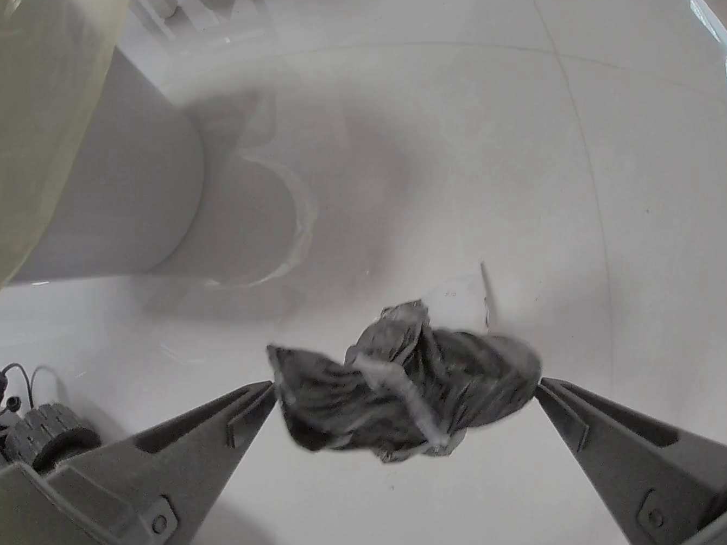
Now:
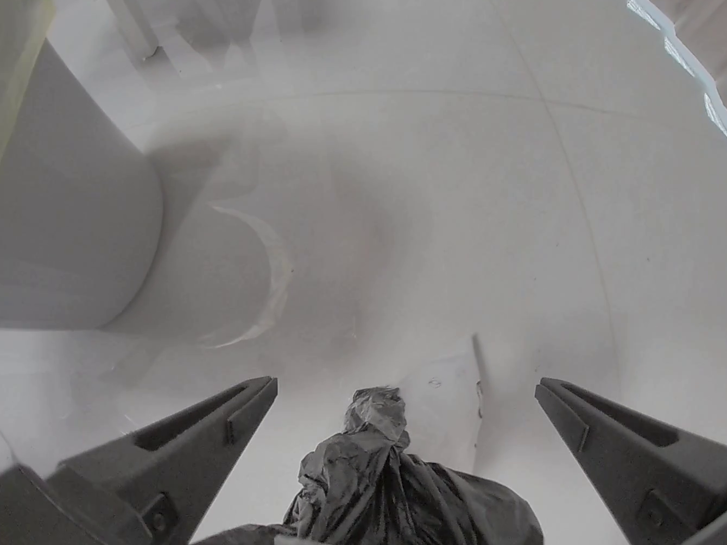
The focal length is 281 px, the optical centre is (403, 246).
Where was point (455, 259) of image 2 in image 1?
[465, 200]
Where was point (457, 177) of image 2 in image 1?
[468, 124]
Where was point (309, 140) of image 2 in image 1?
[328, 91]
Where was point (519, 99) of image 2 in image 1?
[530, 50]
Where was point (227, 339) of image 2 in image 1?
[262, 275]
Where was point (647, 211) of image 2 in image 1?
[650, 165]
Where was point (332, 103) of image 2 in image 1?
[348, 55]
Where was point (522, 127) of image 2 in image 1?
[531, 78]
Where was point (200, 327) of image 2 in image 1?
[236, 266]
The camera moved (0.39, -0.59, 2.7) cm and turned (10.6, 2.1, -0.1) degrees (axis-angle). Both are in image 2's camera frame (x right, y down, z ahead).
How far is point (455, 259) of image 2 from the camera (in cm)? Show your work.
Match in image 1: (465, 200)
Lens distortion: small
With the camera's turn undone = (465, 200) rotated by (-10.6, -2.1, 0.1) degrees = (454, 253)
Parallax in y = 253 − 259 = -6 px, too small to triangulate
Depth by eye ≈ 23.2 cm
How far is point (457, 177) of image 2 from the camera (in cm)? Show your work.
Match in image 1: (468, 124)
Lens distortion: too large to triangulate
Depth by eye ≈ 25.3 cm
